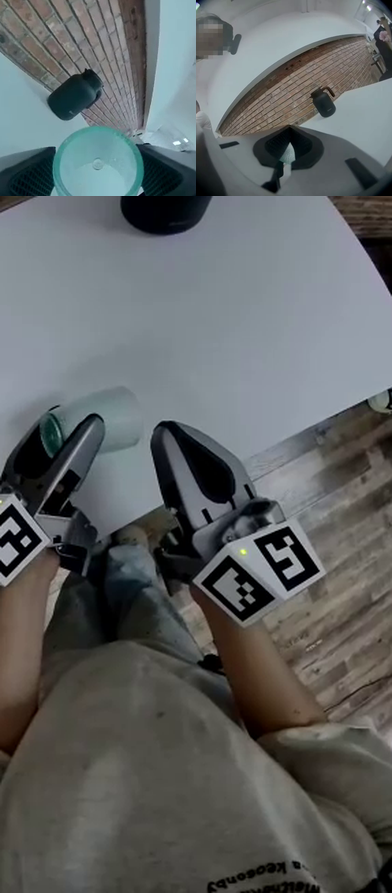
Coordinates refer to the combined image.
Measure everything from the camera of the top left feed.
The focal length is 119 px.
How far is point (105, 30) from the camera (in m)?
0.557
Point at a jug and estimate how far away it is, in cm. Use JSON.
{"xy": [73, 93], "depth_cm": 42.5}
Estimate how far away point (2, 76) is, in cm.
26.7
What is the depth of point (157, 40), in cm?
65.9
